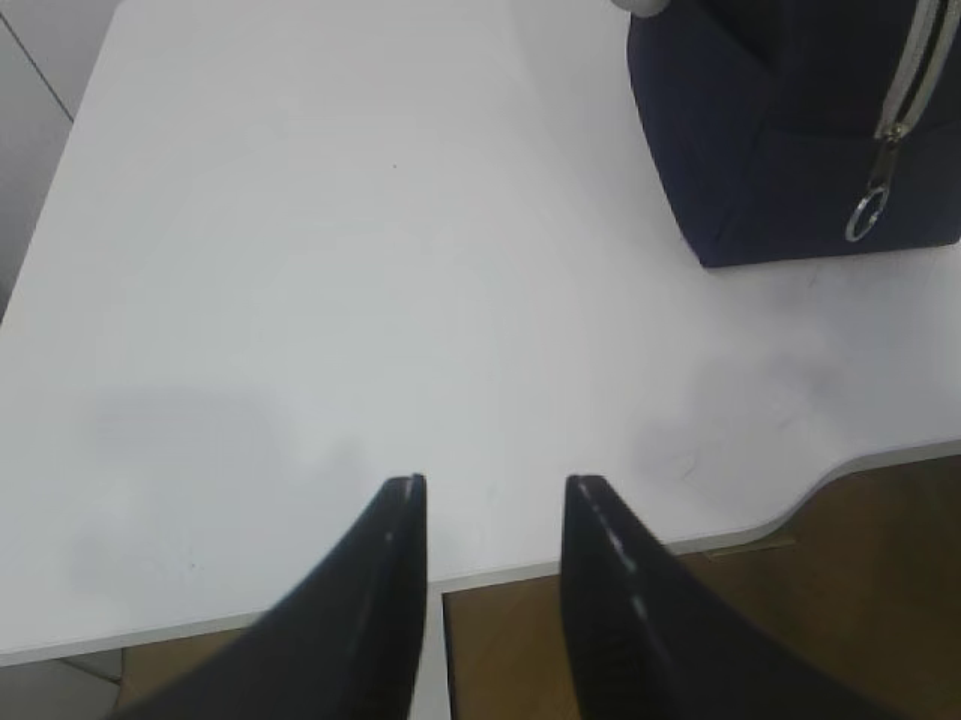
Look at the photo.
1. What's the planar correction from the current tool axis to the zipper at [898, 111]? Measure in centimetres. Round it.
To line the gripper up with the zipper at [898, 111], it should move 17 centimeters right and 5 centimeters up.
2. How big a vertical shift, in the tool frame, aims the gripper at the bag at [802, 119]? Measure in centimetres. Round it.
In the gripper's frame, the bag at [802, 119] sits relative to its pointing line, up or down, at 5 centimeters up.
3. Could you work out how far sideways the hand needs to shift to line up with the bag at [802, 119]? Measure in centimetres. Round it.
The arm's lateral step to align the jaws with the bag at [802, 119] is 13 centimeters right.
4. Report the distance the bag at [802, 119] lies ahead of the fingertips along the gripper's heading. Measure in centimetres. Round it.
Moving straight along its axis, the tool tip reaches the level of the bag at [802, 119] after 23 centimeters.
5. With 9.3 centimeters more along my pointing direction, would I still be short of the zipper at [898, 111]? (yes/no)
Yes.
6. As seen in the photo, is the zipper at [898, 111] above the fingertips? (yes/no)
Yes.
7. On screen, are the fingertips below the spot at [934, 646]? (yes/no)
No.
